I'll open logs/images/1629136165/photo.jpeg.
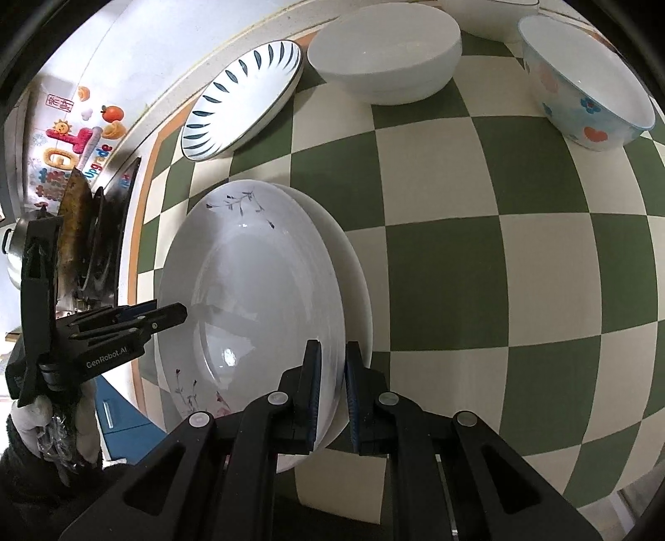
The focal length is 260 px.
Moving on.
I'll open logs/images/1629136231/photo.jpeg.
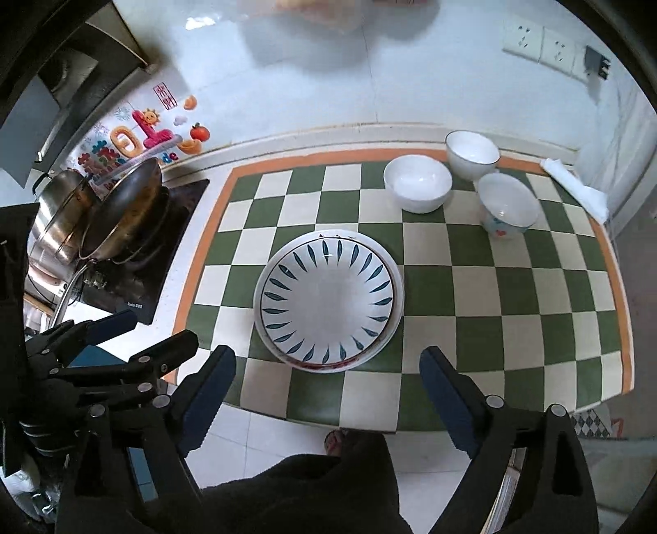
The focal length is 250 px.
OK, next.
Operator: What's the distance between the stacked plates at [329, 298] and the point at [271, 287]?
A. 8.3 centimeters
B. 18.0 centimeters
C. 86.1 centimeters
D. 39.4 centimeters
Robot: A. 8.3 centimeters
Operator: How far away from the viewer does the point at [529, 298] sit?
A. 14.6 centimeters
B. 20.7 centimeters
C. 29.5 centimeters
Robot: C. 29.5 centimeters
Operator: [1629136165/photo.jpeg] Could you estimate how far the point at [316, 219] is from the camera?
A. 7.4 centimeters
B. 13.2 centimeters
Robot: B. 13.2 centimeters
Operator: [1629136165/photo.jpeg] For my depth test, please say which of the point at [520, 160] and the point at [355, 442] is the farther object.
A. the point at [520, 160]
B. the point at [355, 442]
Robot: A. the point at [520, 160]
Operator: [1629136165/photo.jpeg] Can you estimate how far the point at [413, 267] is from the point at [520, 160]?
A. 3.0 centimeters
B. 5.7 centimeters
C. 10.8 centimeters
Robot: C. 10.8 centimeters
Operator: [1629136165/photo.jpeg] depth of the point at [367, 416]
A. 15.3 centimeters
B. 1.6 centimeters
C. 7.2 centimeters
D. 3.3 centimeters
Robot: C. 7.2 centimeters
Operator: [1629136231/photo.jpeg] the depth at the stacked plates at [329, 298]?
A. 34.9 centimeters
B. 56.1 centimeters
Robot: A. 34.9 centimeters
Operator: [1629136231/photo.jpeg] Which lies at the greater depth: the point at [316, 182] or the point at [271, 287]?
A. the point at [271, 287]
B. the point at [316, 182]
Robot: B. the point at [316, 182]
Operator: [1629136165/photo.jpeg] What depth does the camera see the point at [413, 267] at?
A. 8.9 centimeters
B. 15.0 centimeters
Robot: B. 15.0 centimeters
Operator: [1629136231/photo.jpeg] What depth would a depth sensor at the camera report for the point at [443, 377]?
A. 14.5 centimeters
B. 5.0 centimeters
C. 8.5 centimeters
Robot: C. 8.5 centimeters
